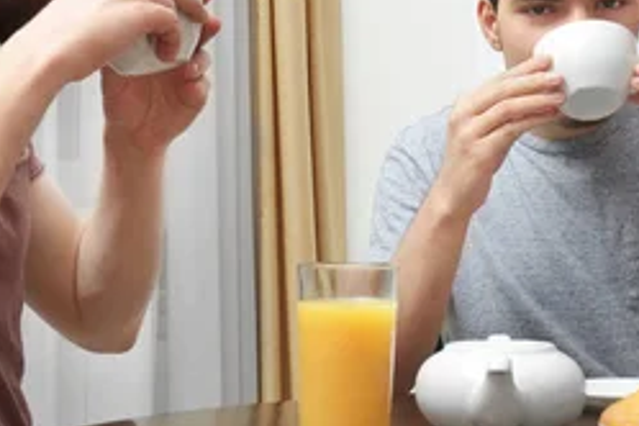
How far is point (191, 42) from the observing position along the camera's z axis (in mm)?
1273

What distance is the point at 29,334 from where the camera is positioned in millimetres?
2429

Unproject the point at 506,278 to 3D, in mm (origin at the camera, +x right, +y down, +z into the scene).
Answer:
(240, 83, 1711)

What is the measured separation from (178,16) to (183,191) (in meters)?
1.66

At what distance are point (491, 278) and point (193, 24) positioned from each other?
628 mm

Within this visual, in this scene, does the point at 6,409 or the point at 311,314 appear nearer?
the point at 311,314

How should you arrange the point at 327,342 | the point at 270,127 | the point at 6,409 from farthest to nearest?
the point at 270,127, the point at 6,409, the point at 327,342

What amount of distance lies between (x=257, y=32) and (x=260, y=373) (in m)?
0.78

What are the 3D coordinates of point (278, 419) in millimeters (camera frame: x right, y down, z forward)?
(-37, 186, 1218)

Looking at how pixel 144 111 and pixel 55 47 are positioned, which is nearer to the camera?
pixel 55 47

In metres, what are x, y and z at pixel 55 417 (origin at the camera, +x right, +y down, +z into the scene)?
(-0.49, 0.37, 2.48)

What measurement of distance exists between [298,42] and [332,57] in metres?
0.20

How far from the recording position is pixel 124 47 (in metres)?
1.10

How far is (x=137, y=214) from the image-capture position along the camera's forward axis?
4.77 feet

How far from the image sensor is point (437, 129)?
1.85m

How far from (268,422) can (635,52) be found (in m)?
0.65

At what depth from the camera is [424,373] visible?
1079mm

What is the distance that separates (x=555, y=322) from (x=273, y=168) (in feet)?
4.74

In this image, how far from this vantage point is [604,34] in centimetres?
150

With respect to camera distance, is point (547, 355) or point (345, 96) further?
point (345, 96)

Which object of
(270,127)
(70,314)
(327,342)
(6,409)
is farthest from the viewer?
(270,127)

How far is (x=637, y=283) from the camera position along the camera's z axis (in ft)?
5.57

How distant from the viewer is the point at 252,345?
3048 mm
